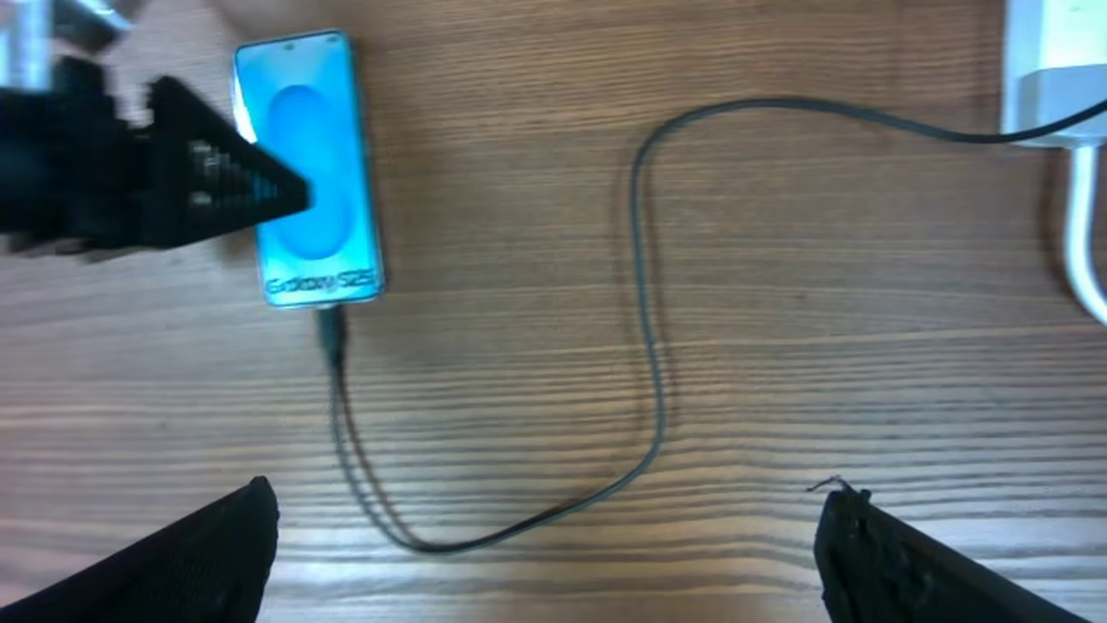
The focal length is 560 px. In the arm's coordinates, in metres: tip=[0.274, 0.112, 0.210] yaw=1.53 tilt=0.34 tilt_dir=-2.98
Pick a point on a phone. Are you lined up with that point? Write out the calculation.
Phone: pixel (294, 77)
Going straight down, the gripper lands at: (577, 333)
Gap right in the image ≈ -0.155 m
Gap up in the image ≈ 0.139 m
Image right, in the arm's axes = (cos(yaw), sin(yaw)) = (cos(1.53), sin(1.53)) = (0.041, 0.999)
Image up, in the arm's axes = (-sin(yaw), cos(yaw)) = (-0.999, 0.041)
Move = gap right × image right + gap up × image up = -0.155 × (0.041, 0.999) + 0.139 × (-0.999, 0.041) = (-0.145, -0.149) m
New position = tip + move = (0.274, 0.112) + (-0.145, -0.149) = (0.129, -0.037) m
Distance to move = √((-0.145)² + (-0.149)²) = 0.208 m
Lined up (within 0.02 m)? 0.208 ≥ 0.02, so no
